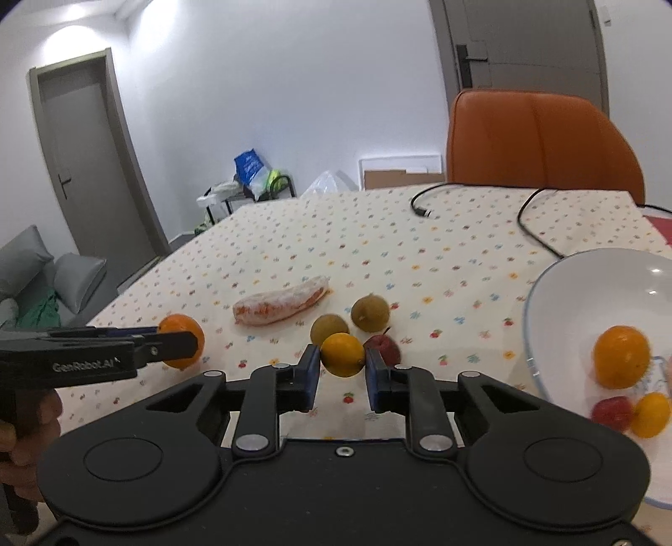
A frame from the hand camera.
By my estimate, the small yellow citrus at column 342, row 354 is 13 centimetres from the camera.
Point column 244, row 61 has a depth from the camera of 154 centimetres.
When point column 267, row 263 and point column 559, row 80 are compared by distance to the camera, the closer is point column 267, row 263.
Out of point column 416, row 88 and point column 180, row 176, closest to the camera is point column 416, row 88.
